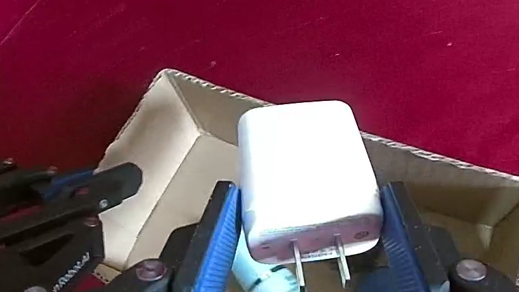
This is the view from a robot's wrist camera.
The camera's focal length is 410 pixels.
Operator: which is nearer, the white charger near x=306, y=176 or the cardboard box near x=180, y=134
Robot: the white charger
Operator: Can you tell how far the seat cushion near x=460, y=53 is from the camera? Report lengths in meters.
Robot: about 0.292 m
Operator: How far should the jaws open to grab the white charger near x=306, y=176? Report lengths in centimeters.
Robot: about 4.0 cm
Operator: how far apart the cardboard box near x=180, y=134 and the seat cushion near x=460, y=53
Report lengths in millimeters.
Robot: about 209 mm
